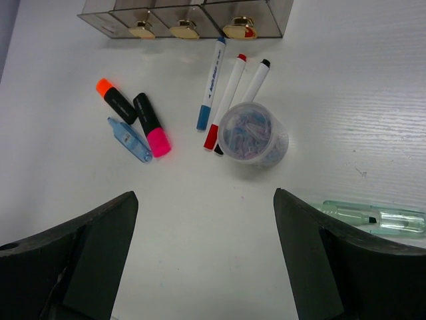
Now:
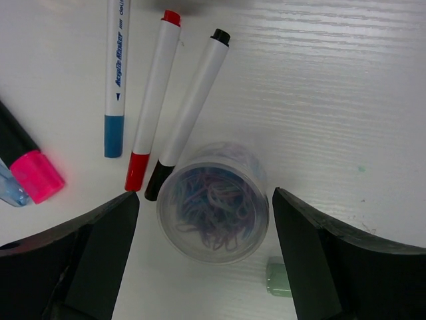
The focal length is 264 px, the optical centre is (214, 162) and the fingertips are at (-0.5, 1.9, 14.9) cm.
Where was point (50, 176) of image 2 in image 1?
[165, 141]
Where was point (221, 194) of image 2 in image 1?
[254, 130]
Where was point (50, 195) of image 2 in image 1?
[162, 155]
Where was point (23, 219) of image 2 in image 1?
[145, 170]
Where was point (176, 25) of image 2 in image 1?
[244, 60]
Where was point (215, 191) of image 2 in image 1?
[250, 127]
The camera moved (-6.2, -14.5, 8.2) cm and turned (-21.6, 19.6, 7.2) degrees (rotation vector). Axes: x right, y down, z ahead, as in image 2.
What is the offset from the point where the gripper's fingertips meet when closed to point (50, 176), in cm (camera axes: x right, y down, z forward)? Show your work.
In image 1: (165, 141)
Lens distortion: small
With the camera's turn undone = (165, 141) rotated by (21.6, -19.6, -7.2) degrees = (37, 35)
Disparity in y = 35 − 176 = -141 px
Pixels from centre = 35 − 162 = -127 px
Depth = (focal length × move down − pixels from centre × move ahead) / disparity = (264 × (-14.5) − (-127) × 8.2) / (-141) = (-3828 − (-1041.4)) / (-141) = -2786.6 / (-141) = 19.8 cm
Right of the camera ≈ -12.5 cm
Down from the camera ≈ 1.1 cm
From the fingertips = (right, down, depth) − fingertips = (-12.5, 1.1, 19.8) − (-0.5, 1.9, 14.9) = (-12.0, -0.8, 4.9) cm
Between the fingers? no
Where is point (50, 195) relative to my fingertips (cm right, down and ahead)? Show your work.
In image 1: (162, 155)
Lens distortion: small
With the camera's turn undone = (162, 155) rotated by (21.6, -19.6, -7.2) degrees = (38, 54)
Disparity in y = 54 − 195 = -141 px
Pixels from centre = 54 − 162 = -108 px
Depth = (focal length × move down − pixels from centre × move ahead) / disparity = (264 × (-14.5) − (-108) × 8.2) / (-141) = (-3828 − (-885.6)) / (-141) = -2942.4 / (-141) = 20.9 cm
Right of the camera ≈ -13.2 cm
Down from the camera ≈ 2.7 cm
From the fingertips = (right, down, depth) − fingertips = (-13.2, 2.7, 20.9) − (-0.5, 1.9, 14.9) = (-12.7, 0.8, 6.0) cm
Between the fingers? no
